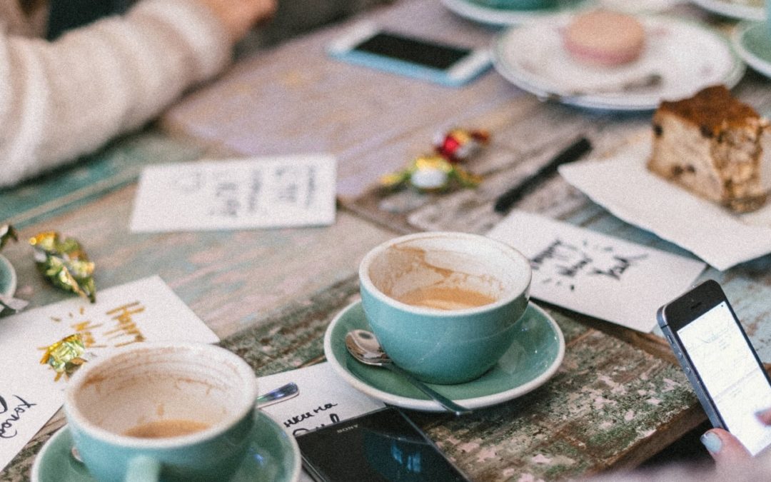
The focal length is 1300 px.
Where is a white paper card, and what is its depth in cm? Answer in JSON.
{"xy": [597, 270], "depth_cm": 82.8}
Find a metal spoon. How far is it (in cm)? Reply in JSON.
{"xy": [260, 403], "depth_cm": 69.1}
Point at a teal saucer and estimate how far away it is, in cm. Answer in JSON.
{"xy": [470, 394], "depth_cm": 67.6}
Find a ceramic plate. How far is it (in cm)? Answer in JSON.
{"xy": [605, 86], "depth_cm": 108.2}
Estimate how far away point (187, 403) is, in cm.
62.0
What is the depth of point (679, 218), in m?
0.87
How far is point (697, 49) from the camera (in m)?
1.14
